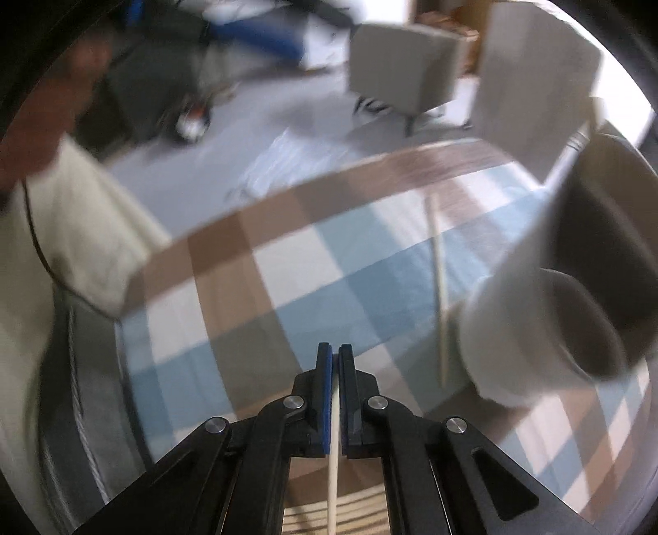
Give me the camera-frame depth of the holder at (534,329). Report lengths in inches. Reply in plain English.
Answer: Somewhere near 4.0 inches.
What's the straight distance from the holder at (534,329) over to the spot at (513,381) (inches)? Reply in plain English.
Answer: Estimated: 1.7 inches.
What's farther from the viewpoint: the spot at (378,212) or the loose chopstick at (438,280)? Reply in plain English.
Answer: The spot at (378,212) is deeper.
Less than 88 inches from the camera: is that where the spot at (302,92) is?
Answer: yes
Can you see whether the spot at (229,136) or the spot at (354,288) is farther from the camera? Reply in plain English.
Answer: Probably the spot at (229,136).
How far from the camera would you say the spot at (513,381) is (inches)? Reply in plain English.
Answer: Depth: 4.8 inches.
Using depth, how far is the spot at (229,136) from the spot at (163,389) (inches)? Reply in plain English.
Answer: Around 45.1 inches, point to point.
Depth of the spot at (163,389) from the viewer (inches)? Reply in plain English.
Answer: The spot at (163,389) sits about 6.3 inches away.
